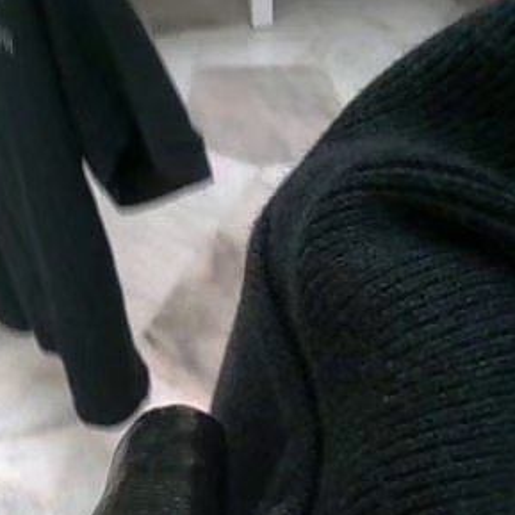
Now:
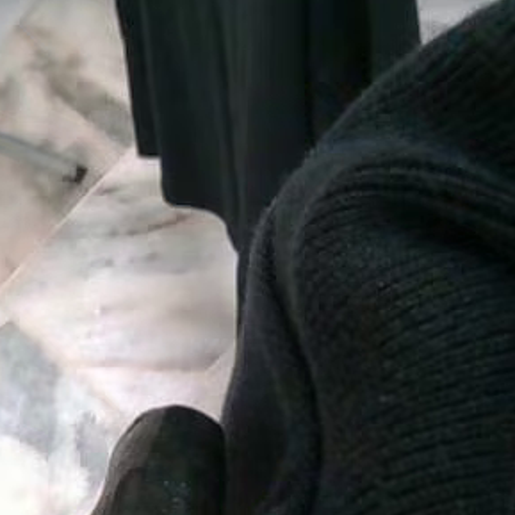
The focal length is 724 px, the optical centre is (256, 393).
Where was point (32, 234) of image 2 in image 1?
out of view
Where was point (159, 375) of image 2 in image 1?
[33, 440]
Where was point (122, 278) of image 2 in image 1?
out of view
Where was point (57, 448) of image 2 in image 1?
out of view
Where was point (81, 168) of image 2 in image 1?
out of view
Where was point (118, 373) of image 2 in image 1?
out of view
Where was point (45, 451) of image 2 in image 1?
out of view
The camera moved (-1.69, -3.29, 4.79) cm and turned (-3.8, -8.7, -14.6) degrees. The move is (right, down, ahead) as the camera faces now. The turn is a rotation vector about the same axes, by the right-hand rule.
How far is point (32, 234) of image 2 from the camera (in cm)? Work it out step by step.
In image 1: out of view, so can't triangulate
Estimated depth ≈ 94.8 cm
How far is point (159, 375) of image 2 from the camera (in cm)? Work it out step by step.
In image 1: (33, 440)
Lens distortion: small
With the camera's turn undone = (33, 440) rotated by (3.8, 8.7, 14.6) degrees = (149, 349)
Shift in y = 349 - 375 = -26 px
Pixels from centre = 349 - 393 = -44 px
Depth = (focal length × move down - pixels from centre × move ahead) / shift = (724 × (-3.29) - (-44) × 4.79) / (-26) = (-2381.96 - (-210.76)) / (-26) = -2171.2 / (-26) = 83.5 cm
